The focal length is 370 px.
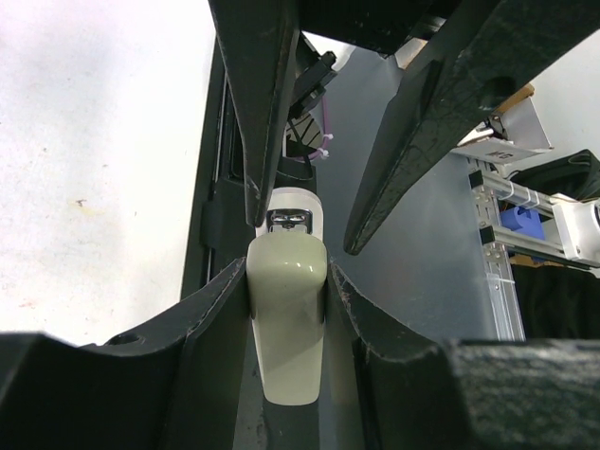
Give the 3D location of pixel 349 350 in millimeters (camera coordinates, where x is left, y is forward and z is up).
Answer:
(-10, 76, -26)

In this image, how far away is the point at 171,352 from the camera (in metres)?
0.063

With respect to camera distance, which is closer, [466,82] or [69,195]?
[466,82]

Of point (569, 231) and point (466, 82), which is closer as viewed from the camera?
point (466, 82)

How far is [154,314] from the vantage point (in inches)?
14.18

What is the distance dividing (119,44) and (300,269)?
43.5cm

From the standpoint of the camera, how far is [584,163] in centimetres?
173.6

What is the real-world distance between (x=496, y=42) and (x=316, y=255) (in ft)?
0.260

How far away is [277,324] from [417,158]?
0.077 metres

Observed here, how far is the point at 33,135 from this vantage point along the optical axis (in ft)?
1.156

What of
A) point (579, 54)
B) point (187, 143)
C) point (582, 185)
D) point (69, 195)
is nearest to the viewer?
point (69, 195)

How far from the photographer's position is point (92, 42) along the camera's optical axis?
41.4 cm

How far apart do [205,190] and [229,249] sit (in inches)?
2.92

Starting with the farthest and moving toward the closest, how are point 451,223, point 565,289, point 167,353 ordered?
point 565,289, point 451,223, point 167,353

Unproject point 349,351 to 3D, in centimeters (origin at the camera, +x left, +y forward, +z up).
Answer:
(-1.0, 7.6, -2.6)

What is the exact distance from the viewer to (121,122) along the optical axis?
40.2 cm

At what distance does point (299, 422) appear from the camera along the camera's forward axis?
0.402 m

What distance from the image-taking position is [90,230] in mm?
353

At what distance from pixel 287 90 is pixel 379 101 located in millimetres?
604

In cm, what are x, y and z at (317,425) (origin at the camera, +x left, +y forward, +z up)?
(-1.9, 41.2, -22.5)

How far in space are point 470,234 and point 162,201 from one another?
0.543 meters

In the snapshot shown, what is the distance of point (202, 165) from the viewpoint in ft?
1.440
